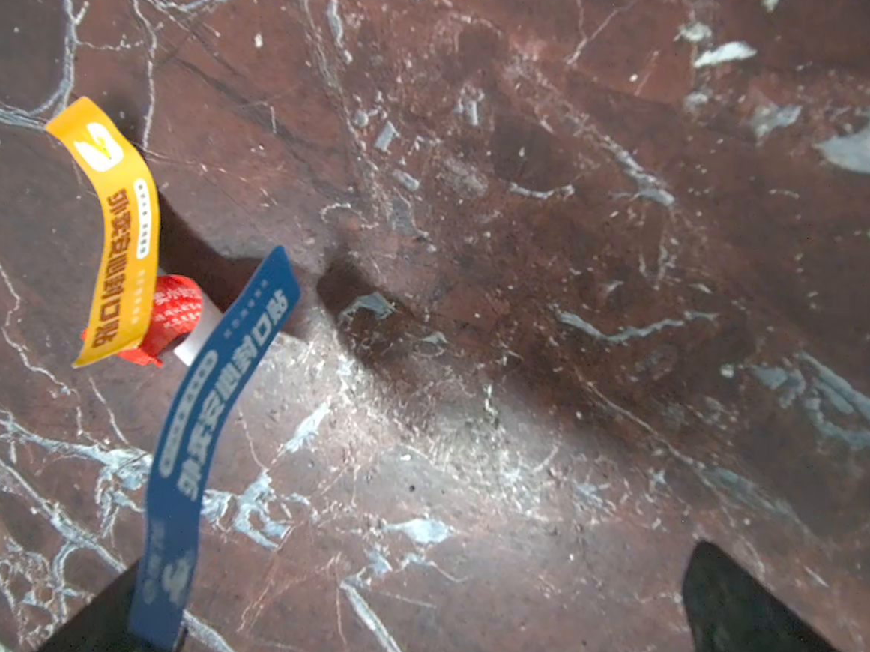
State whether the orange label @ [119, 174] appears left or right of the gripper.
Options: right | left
left
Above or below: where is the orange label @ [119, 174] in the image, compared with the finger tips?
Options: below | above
above
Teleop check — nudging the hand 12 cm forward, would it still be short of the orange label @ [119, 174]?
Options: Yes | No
No
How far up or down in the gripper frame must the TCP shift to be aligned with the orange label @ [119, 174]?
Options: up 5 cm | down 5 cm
up 5 cm
